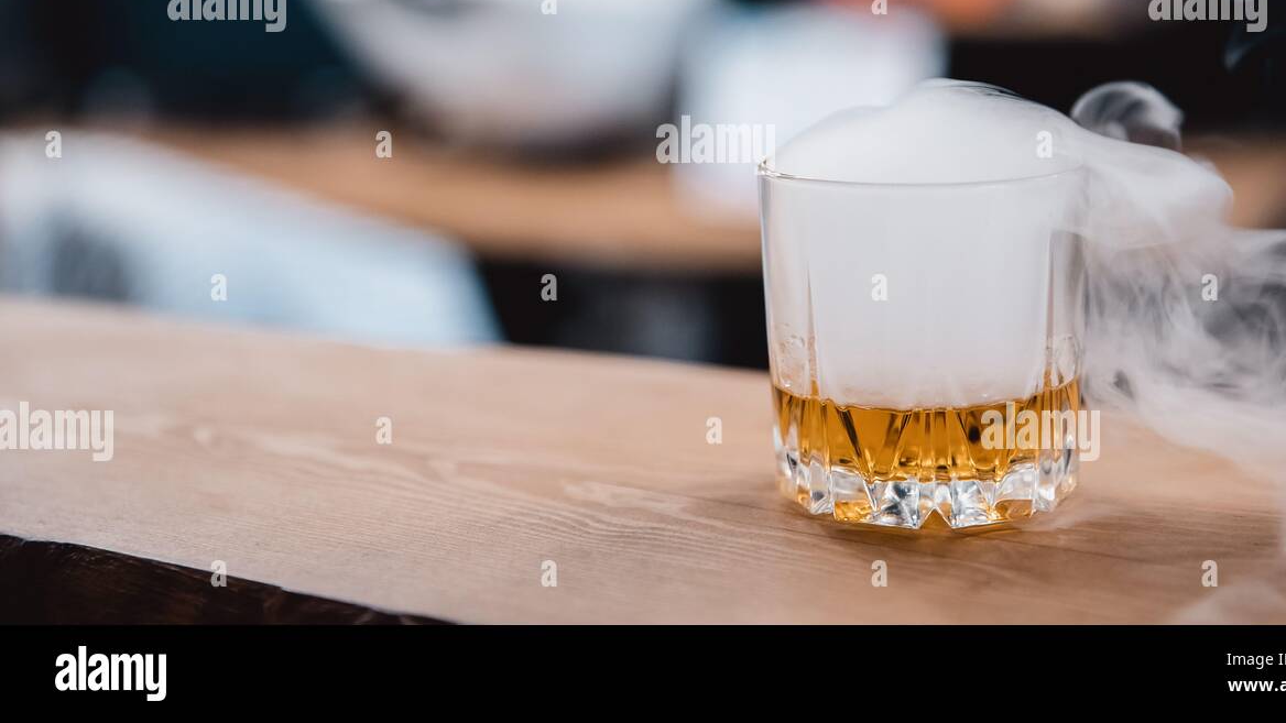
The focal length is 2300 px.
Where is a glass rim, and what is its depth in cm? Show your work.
Pixel: (911, 185)
Edge pixels: (756, 174), (1077, 174)
Apparent size = 1077 - 756 = 321 px
True size ≈ 8.3 cm
Depth = focal length · true size / apparent size = 2300 · 8.3 / 321 = 59.5 cm
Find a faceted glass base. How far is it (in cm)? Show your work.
Pixel: (928, 457)
Edge pixels: (776, 462), (1077, 455)
Apparent size = √((1077 - 776)² + (462 - 455)²) = 301 px
True size ≈ 7.6 cm
Depth = focal length · true size / apparent size = 2300 · 7.6 / 301 = 58.1 cm
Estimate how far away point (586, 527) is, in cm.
58.8
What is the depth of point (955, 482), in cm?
57.9
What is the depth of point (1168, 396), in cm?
62.3
